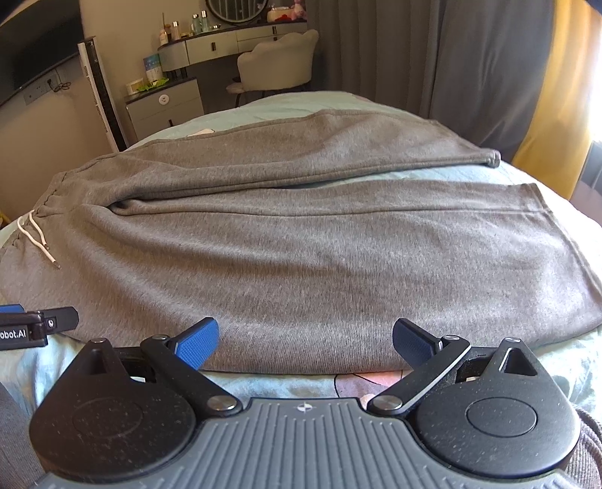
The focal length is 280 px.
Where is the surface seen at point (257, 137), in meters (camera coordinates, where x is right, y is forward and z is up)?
(-0.088, 0.466, 0.211)

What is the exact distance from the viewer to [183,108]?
1.31 metres

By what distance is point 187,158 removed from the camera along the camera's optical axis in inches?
16.99

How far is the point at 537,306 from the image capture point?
0.19 m

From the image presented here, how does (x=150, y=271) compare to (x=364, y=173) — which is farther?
(x=364, y=173)

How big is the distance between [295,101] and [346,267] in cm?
52.8

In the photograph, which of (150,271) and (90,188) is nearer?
(150,271)

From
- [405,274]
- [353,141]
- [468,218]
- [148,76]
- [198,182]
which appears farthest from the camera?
[148,76]

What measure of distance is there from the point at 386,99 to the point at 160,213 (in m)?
1.35

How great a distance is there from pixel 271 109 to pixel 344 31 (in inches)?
46.56

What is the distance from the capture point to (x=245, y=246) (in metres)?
0.28

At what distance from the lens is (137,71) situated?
128.7 cm

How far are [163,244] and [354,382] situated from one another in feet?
0.77

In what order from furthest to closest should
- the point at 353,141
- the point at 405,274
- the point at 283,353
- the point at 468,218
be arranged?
the point at 353,141, the point at 468,218, the point at 405,274, the point at 283,353

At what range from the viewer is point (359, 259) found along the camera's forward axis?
249 millimetres

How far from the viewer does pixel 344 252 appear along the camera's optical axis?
0.26m

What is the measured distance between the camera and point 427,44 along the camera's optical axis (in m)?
0.88

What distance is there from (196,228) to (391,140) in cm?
33.6

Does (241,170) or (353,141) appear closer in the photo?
(241,170)

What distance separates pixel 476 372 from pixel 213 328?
0.358 ft

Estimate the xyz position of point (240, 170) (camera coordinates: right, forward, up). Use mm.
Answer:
(-87, 354, 113)

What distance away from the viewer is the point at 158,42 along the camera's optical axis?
1.24m

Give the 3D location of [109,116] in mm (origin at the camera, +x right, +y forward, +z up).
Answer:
(-1179, 1217, 833)
